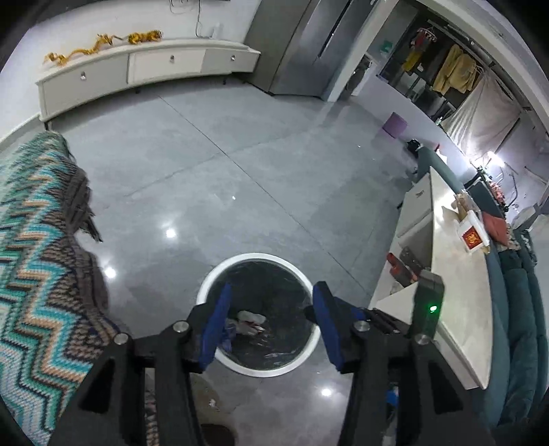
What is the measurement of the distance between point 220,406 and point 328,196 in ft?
3.462

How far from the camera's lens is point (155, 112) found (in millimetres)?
1012

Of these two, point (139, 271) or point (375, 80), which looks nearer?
point (139, 271)

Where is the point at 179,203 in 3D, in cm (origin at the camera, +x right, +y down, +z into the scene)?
(-34.8, -10.6, 74.1)

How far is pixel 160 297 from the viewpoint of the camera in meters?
0.542

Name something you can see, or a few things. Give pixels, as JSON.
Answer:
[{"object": "zigzag blanket", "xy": [37, 274]}]

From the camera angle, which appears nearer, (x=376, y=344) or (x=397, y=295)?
(x=376, y=344)

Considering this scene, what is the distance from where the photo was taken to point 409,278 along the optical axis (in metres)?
0.724

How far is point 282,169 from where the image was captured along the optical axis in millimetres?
1080

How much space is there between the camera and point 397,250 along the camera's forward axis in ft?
2.769

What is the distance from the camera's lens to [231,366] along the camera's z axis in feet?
0.969

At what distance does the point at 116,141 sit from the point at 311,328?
3.799 feet

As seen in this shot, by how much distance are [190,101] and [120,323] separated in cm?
140.4

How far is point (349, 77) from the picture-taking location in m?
2.099

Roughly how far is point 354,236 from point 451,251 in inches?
20.70

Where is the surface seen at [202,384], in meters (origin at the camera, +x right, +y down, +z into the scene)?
(-0.179, 0.395, 0.420)

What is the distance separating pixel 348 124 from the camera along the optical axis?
2046mm

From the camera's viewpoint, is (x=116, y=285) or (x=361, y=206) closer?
(x=116, y=285)
